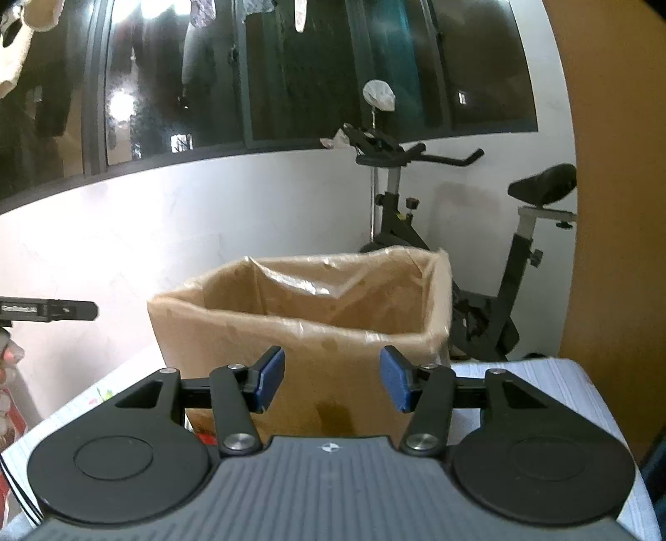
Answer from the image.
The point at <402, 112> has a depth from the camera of 4.9 ft.
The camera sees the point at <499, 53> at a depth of 2.9 ft.
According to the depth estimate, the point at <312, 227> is 4.8 ft from the camera.
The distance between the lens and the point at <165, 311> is 0.9 ft.
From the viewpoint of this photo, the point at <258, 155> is 4.1 ft away.
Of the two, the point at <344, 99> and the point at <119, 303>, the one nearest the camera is the point at <119, 303>.
